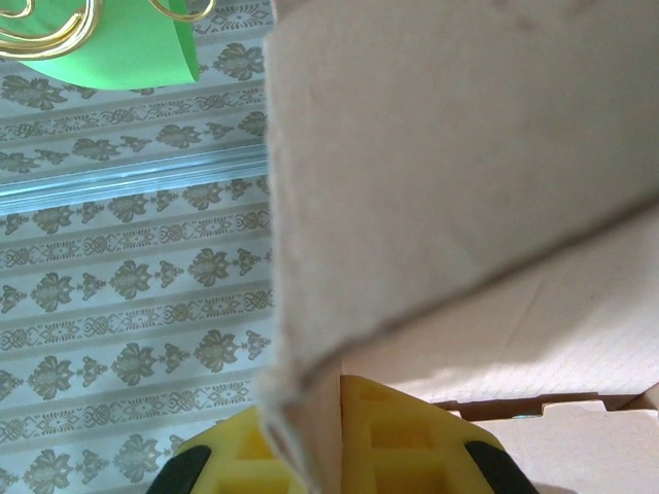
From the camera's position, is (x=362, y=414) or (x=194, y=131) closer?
(x=362, y=414)

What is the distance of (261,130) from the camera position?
2.203ft

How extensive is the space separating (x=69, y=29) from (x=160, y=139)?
0.48 meters

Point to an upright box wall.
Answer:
(412, 185)

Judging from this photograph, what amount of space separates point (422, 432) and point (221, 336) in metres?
0.63

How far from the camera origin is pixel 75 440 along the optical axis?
2.031ft

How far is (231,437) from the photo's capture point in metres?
0.07

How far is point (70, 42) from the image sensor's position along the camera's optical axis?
0.665 ft

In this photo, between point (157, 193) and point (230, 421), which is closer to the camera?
point (230, 421)

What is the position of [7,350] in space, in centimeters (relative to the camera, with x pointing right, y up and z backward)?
(-53.6, -17.1, -65.6)

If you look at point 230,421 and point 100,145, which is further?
point 100,145

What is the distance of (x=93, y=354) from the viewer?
2.146 ft

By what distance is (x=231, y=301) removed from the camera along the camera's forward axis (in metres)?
0.68

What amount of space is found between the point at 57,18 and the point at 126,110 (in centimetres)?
41.2

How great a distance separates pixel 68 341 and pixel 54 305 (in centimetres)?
6.9

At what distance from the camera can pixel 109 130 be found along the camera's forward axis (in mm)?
605

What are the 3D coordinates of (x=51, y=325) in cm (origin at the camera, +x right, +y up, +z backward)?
(-47.0, -13.3, -66.6)

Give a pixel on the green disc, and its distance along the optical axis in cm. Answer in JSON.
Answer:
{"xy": [124, 51], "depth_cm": 21.8}

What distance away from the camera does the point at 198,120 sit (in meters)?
0.62
